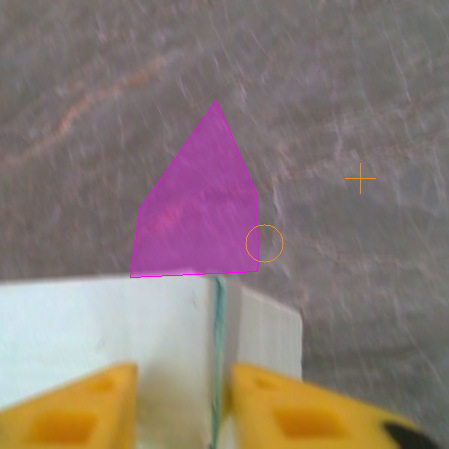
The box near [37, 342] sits 0.044 meters from the gripper's fingertips.
